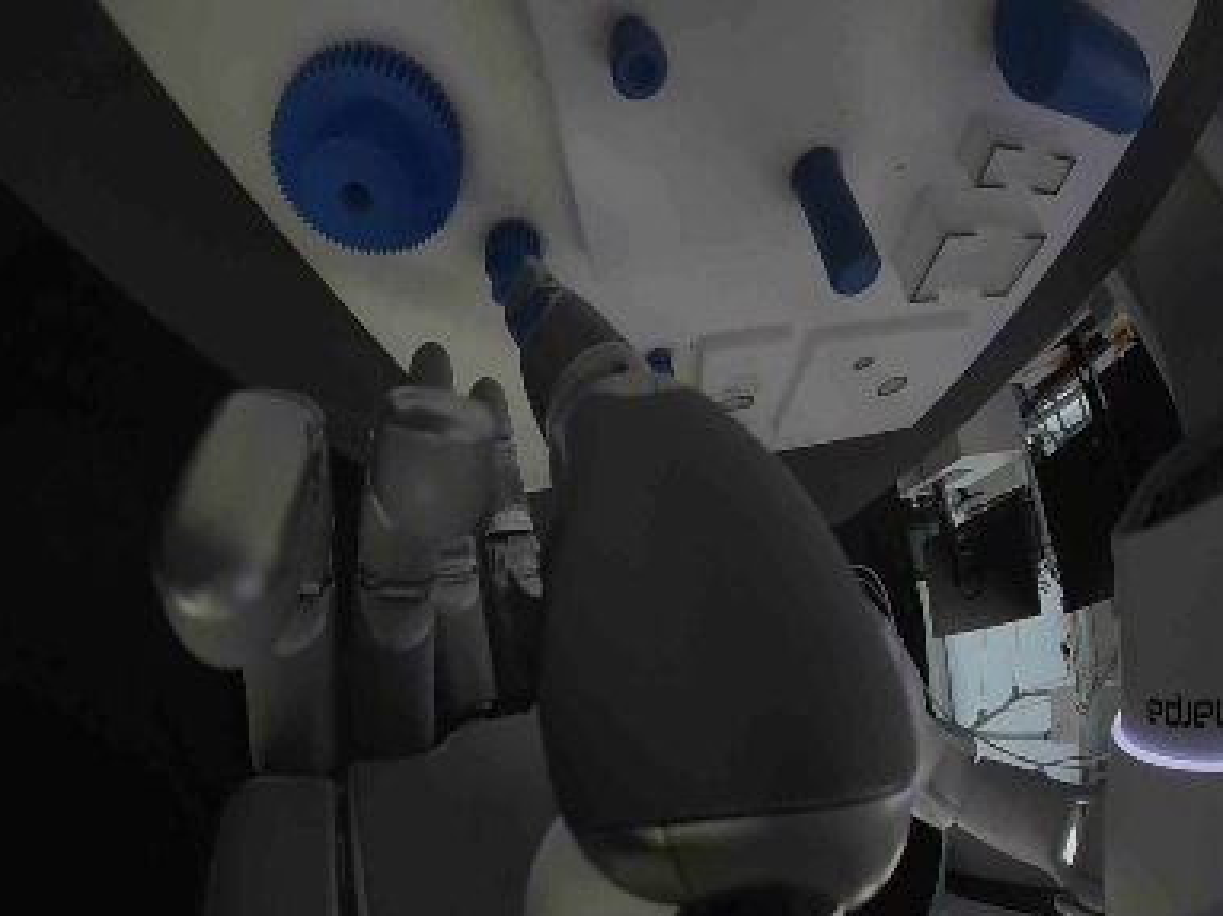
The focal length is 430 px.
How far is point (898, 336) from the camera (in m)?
0.204
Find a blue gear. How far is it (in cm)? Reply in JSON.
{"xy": [359, 142], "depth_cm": 9.6}
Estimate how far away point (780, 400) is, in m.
0.274
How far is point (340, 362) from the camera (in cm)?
21.7
